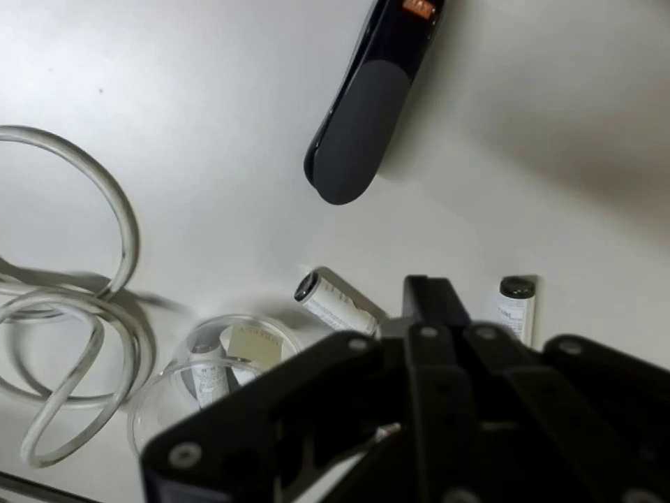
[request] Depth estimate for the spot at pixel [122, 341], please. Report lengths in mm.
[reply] About 374 mm.
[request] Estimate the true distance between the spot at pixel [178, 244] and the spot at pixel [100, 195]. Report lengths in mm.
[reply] About 59 mm.
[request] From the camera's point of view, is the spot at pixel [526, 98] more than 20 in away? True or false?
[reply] False.
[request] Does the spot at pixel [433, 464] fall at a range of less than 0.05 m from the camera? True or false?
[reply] False.
